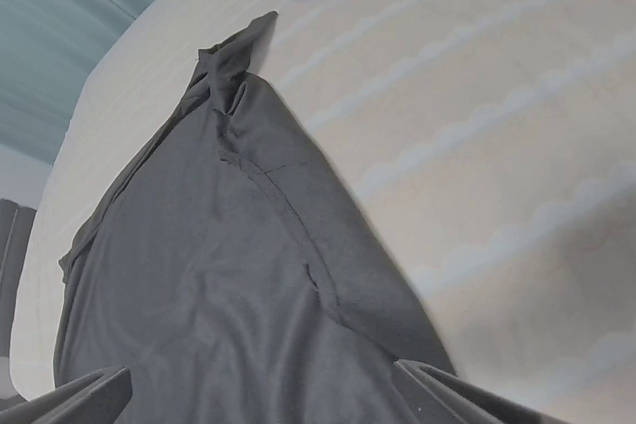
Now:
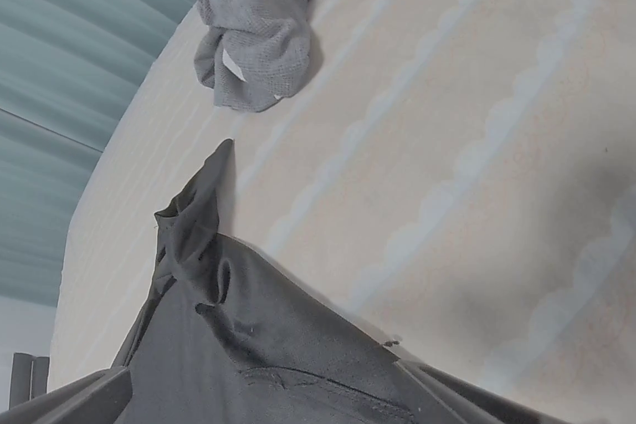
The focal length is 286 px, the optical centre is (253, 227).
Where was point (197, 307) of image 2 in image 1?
[214, 111]
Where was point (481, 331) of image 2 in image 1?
[403, 134]
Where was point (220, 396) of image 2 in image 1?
[214, 177]
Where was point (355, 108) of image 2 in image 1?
[374, 9]
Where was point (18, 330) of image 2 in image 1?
[9, 178]
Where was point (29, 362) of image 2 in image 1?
[13, 210]
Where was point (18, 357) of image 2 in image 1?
[3, 203]
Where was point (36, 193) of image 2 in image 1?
[60, 44]
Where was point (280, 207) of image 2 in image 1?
[300, 58]
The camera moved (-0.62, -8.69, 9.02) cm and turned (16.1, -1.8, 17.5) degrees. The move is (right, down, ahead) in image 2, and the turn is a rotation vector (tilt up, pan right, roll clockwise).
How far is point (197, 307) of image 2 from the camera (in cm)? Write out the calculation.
Same point in image 1: (214, 111)
Lens distortion: small
With the camera's turn undone = (214, 111) rotated by (-16.1, 1.8, -17.5) degrees = (206, 210)
Shift in y = 210 - 307 = -97 px
Pixels from centre = 210 - 227 = -17 px
Depth = (focal length · move down - pixels from centre · move ahead) / shift = (286 · (-8.69) - (-17) · 9.02) / (-97) = (-2485.34 - (-153.34)) / (-97) = -2332 / (-97) = 24.0 cm
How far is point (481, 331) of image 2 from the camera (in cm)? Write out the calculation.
Same point in image 1: (403, 134)
Lens distortion: too large to triangulate
Estimated depth ≈ 10.0 cm
